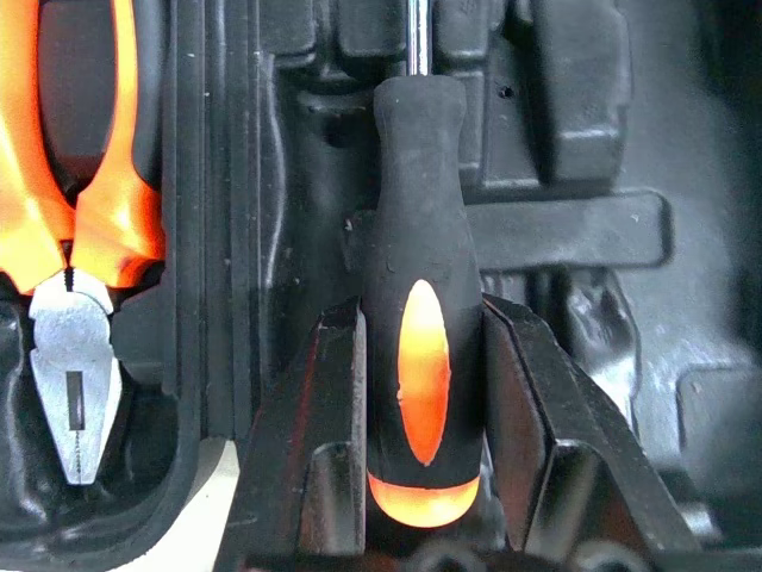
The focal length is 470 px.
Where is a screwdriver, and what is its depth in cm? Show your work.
Location: (424, 322)
Endpoints: (365, 264), (475, 263)
Span in pixels = sqrt((475 - 365)^2 + (264 - 263)^2) = 110 px
Actual span ≈ 1.9 cm
Depth = focal length * actual span / span in pixels = 470 * 1.9 / 110 = 8.1 cm
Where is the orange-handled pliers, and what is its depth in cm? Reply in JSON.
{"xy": [76, 227], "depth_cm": 11.4}
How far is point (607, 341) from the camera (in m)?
0.109
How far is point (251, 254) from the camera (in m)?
0.108
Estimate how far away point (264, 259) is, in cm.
10.9
